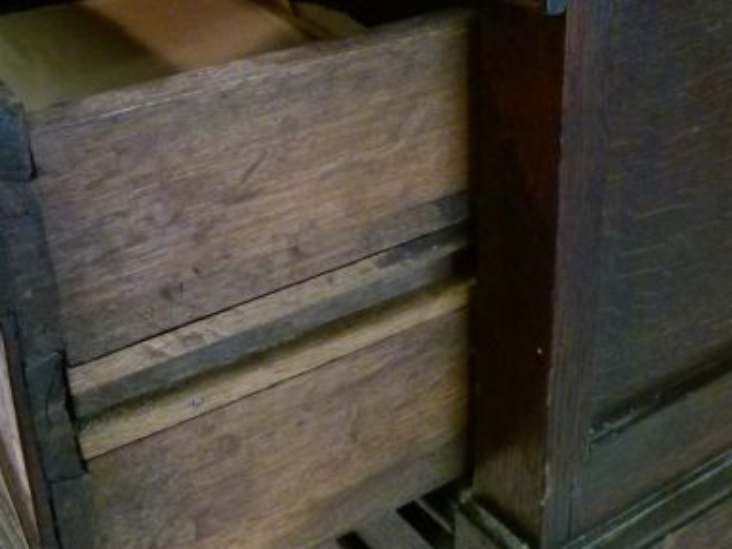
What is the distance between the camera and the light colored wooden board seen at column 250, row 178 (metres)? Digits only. 0.759
